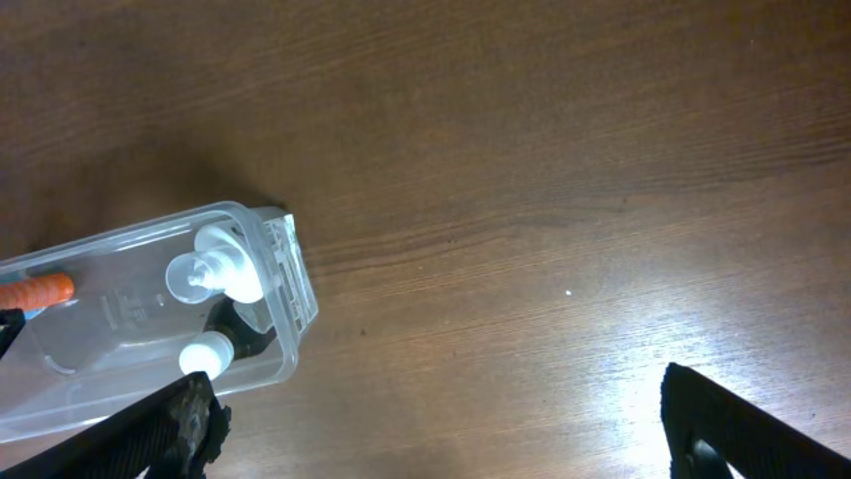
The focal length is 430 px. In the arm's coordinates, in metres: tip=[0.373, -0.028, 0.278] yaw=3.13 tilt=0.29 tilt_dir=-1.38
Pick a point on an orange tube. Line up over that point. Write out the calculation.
Orange tube: pixel (33, 293)
Spot straight below the gripper: (443, 230)
Gap right in the image ≈ -0.355 m
Gap up in the image ≈ -0.054 m
Image right, in the arm's axes = (cos(yaw), sin(yaw)) = (cos(3.13), sin(3.13)) = (-1.000, 0.012)
Image up, in the arm's axes = (-sin(yaw), cos(yaw)) = (-0.012, -1.000)
Move = gap right · image right + gap up · image up = -0.355 · (-1.000, 0.012) + (-0.054) · (-0.012, -1.000) = (0.356, 0.050) m
Target = tip + move = (0.373, -0.028) + (0.356, 0.050) = (0.729, 0.022) m
Length of the move = √(0.356² + 0.050²) = 0.359 m
Lined up before moving (within 0.02 m)? 0.359 ≥ 0.02, so no
